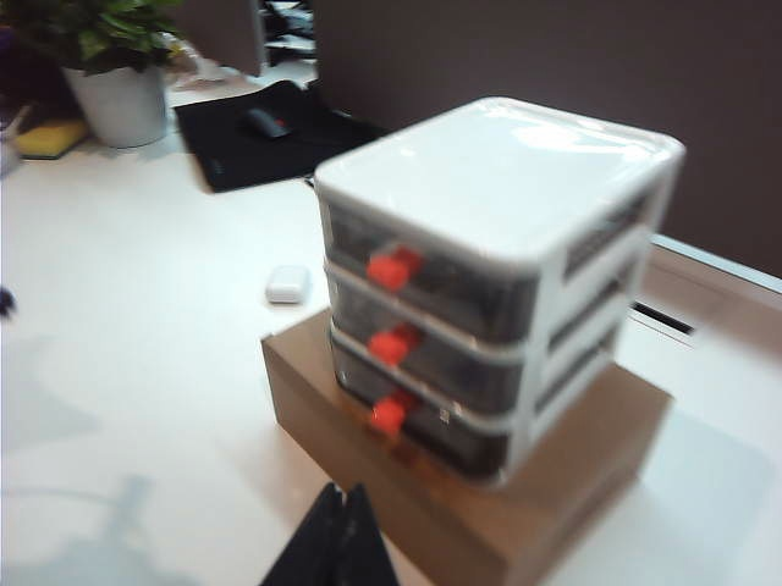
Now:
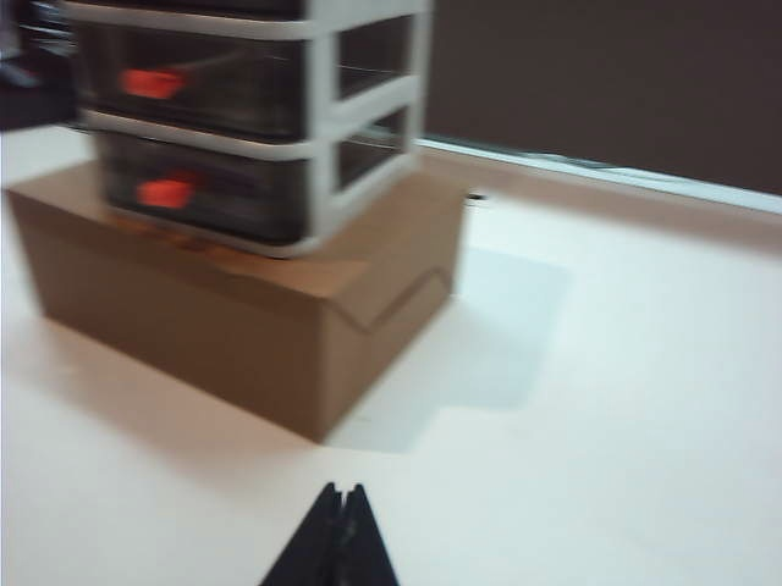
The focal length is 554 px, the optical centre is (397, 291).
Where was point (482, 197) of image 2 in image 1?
[688, 329]
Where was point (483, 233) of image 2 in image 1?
[682, 383]
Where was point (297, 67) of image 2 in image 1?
[513, 374]
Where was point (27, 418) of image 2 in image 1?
[263, 540]
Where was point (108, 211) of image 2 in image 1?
[339, 387]
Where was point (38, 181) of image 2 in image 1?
[288, 332]
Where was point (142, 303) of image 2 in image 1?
[355, 464]
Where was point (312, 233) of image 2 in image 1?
[504, 472]
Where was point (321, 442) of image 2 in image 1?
out of view
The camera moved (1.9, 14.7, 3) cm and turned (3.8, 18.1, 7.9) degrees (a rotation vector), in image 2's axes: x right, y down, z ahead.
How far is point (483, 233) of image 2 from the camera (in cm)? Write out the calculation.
Match in image 1: (682, 383)
Lens distortion: small
With the camera's turn undone = (682, 383) rotated by (-3.8, -18.1, -7.9) degrees = (499, 385)
Parallax in y = 385 - 233 = 152 px
Pixels from centre = 385 - 291 = 94 px
Depth = (focal length * move down - pixels from centre * move ahead) / parallax = (554 * 14.7 - 94 * 3) / 152 = (8143.8 - 282) / 152 = 7861.8 / 152 = 51.7 cm
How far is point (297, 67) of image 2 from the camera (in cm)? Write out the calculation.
Match in image 1: (513, 374)
Lens distortion: small
With the camera's turn undone = (513, 374) rotated by (-3.8, -18.1, -7.9) degrees = (350, 406)
Parallax in y = 406 - 67 = 339 px
Pixels from centre = 406 - 291 = 115 px
Depth = (focal length * move down - pixels from centre * move ahead) / parallax = (554 * 14.7 - 115 * 3) / 339 = (8143.8 - 345) / 339 = 7798.8 / 339 = 23.0 cm
